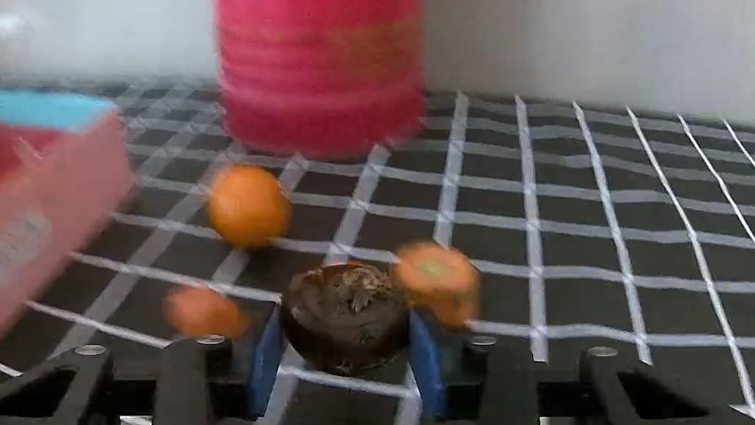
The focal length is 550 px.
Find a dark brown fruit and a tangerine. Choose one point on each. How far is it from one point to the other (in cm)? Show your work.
Dark brown fruit: pixel (344, 314), depth ≈ 12.8 cm
Tangerine: pixel (246, 198), depth ≈ 24.4 cm
Difference across the image ≈ 4.9 cm
Depth difference = 24.4 - 12.8 = 11.6 cm
Straight-line distance = √(difference across the image² + depth difference²) = √(4.9² + 11.6²) = 12.6 cm
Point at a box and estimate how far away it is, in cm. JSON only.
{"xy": [31, 192], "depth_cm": 21.9}
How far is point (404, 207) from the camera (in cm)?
29.0
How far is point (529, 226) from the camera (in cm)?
27.0
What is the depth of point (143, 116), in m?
0.41
